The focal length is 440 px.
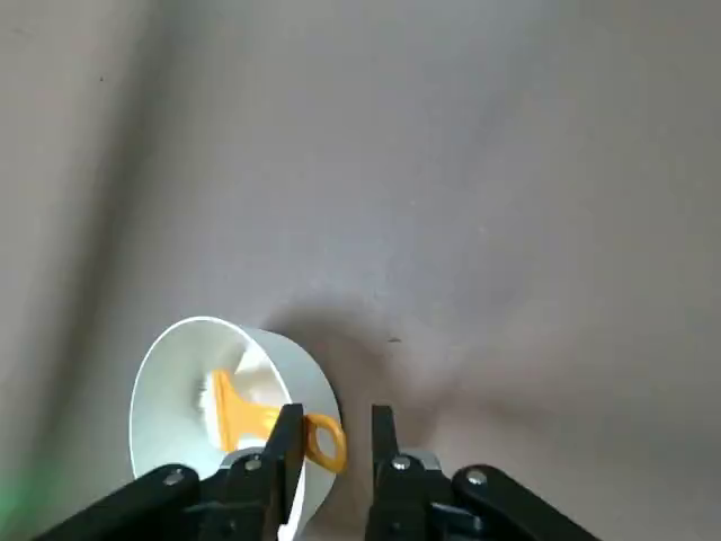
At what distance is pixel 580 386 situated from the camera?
0.16 m

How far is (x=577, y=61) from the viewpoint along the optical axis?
0.539ft

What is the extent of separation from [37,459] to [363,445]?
0.33 metres

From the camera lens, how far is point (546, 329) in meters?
0.17

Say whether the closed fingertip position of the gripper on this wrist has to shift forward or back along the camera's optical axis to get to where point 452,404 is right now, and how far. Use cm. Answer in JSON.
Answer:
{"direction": "forward", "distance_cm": 2.9}

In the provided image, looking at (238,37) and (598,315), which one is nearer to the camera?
(598,315)

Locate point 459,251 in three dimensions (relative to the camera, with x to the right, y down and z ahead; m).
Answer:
(0.041, -0.009, 0.185)

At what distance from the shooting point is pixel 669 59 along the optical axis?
149 millimetres

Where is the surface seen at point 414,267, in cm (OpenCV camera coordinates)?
(2.3, -0.2, 19.6)

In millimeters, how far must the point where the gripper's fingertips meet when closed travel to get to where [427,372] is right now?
52

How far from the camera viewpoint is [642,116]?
15.2cm

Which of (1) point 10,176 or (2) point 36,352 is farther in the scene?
(1) point 10,176

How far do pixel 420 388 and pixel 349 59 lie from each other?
0.16 metres

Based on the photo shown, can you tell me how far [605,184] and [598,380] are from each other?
71 mm

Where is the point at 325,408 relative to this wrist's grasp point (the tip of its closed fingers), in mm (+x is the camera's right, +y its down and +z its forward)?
(-8, 6, 40)

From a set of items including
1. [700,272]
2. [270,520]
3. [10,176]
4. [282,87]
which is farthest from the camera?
[10,176]

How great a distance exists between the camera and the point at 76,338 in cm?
34.6

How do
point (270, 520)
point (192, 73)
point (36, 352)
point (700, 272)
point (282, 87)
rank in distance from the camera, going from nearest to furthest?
1. point (270, 520)
2. point (700, 272)
3. point (282, 87)
4. point (192, 73)
5. point (36, 352)

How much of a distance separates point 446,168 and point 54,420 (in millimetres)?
377

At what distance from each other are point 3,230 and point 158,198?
0.25 m

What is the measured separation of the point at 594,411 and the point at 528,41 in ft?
0.48

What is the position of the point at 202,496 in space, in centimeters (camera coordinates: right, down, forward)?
(-3.8, 5.3, 10.2)

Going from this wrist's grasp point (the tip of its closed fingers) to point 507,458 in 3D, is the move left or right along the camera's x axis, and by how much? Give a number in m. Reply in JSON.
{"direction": "right", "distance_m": 0.066}

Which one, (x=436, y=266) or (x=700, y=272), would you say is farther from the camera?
(x=436, y=266)

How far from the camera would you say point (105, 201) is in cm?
33.2

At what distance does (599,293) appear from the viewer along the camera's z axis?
15.7 cm

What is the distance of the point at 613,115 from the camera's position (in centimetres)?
15.7
